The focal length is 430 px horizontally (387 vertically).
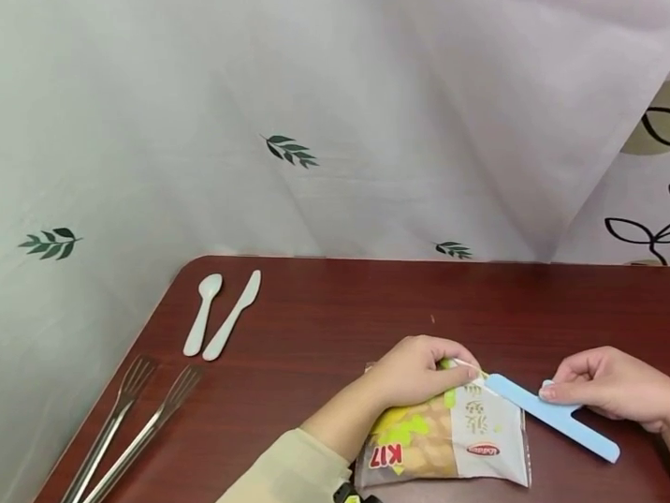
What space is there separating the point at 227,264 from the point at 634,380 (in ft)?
1.937

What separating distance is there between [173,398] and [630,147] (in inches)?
24.09

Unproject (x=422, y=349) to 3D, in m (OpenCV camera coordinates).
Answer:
(0.098, 0.122, 0.467)

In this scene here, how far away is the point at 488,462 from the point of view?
1.323ft

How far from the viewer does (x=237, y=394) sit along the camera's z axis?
549 millimetres

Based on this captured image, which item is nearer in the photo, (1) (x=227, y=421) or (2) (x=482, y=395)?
(2) (x=482, y=395)

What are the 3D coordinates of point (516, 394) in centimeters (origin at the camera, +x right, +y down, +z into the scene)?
(20.0, 17.5, 44.8)

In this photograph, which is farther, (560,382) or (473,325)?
(473,325)

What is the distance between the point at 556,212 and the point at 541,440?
26.4cm

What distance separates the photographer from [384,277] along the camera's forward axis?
655mm

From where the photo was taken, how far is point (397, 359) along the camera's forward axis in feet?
1.510

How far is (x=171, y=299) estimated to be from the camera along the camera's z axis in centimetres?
69.0

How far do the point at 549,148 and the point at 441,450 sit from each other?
0.337 m

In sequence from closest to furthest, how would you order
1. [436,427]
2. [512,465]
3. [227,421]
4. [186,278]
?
[512,465]
[436,427]
[227,421]
[186,278]

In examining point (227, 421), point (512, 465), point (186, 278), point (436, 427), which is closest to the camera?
point (512, 465)

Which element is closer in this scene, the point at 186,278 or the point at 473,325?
the point at 473,325

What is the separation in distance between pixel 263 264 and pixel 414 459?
1.346 ft

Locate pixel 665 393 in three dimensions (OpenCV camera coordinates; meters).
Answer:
(0.314, 0.150, 0.365)

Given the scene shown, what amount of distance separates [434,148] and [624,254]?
1.104ft

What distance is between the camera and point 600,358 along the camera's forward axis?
1.395 ft

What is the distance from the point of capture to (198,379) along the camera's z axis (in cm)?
57.7

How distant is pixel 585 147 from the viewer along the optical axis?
0.320 meters

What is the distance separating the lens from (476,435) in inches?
16.44
